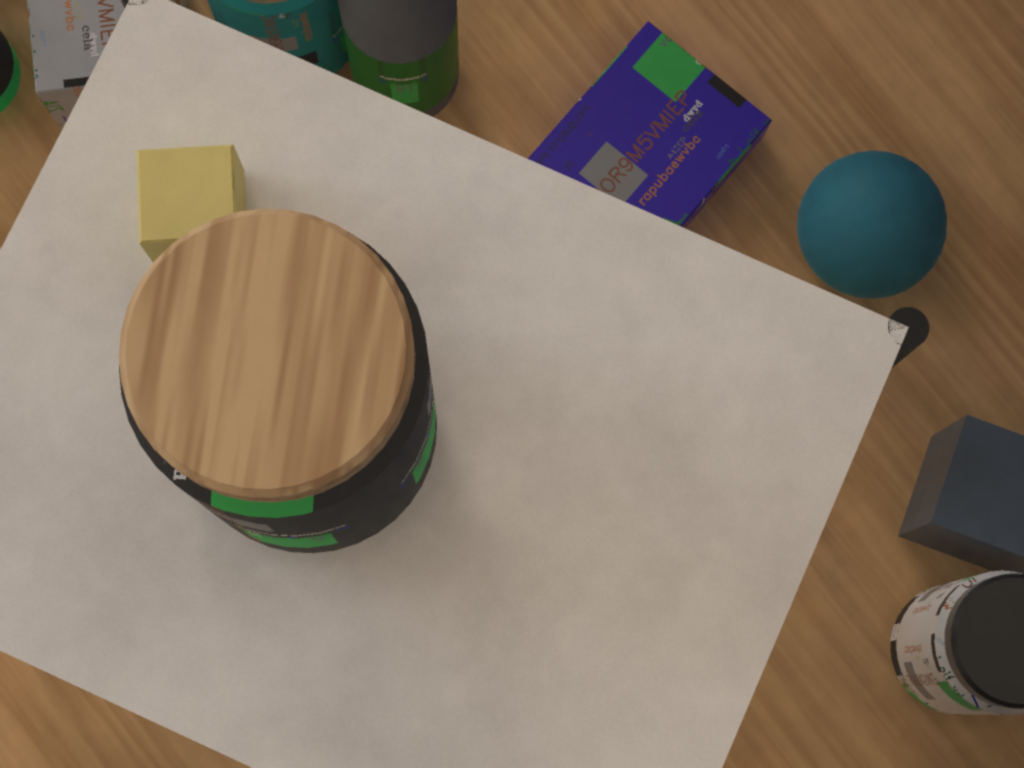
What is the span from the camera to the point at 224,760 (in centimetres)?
89.4

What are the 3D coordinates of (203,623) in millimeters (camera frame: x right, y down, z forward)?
(-100, 78, 613)

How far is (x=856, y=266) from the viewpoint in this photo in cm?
88.2

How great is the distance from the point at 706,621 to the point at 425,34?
13.43 inches

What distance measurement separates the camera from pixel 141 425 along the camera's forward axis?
484 millimetres

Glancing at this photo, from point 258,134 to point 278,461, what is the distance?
0.632 ft

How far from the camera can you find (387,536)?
619 mm

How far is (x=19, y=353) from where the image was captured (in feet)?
2.06

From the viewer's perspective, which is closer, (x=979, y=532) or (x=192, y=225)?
(x=192, y=225)

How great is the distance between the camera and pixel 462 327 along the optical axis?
63.2 cm

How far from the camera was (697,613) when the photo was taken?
2.023 feet

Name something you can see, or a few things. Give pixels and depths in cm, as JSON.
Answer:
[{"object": "block", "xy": [185, 191], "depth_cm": 60.6}, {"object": "jar", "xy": [281, 379], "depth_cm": 48.6}]

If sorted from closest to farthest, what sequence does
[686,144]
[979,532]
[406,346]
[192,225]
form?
[406,346] < [192,225] < [979,532] < [686,144]

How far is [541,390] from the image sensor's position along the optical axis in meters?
0.63

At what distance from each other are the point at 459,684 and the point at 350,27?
1.159 ft

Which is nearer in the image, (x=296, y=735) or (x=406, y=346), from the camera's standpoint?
(x=406, y=346)

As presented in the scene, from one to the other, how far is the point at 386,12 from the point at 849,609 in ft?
1.18

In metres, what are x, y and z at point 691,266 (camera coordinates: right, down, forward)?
(0.061, -0.040, 0.637)
